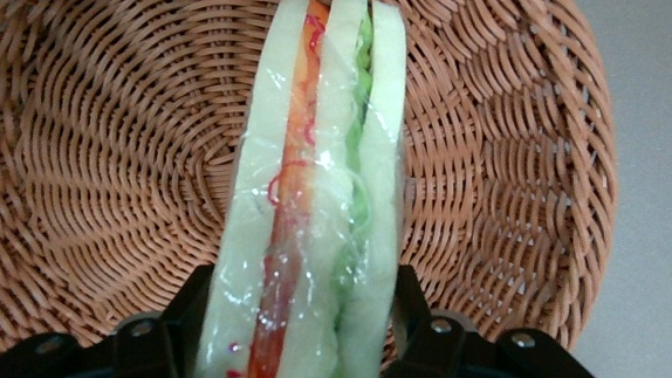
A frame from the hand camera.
Suppose the robot wants the woven basket near (118, 90) to leave its view as fast as possible. Should it rotate the camera left or right? Right.
If this picture were projected onto a screen, which side would the woven basket near (118, 90) be on for the audience in front: left or right? Left.
